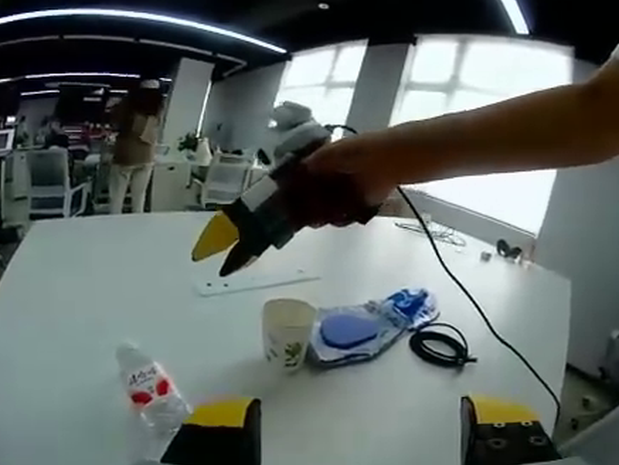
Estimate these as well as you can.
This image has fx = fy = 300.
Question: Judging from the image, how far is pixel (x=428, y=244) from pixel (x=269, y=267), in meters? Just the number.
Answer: 0.89

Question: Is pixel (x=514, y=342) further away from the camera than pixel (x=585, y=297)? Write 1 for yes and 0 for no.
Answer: 0

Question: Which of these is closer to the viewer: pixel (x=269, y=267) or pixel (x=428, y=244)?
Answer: pixel (x=269, y=267)

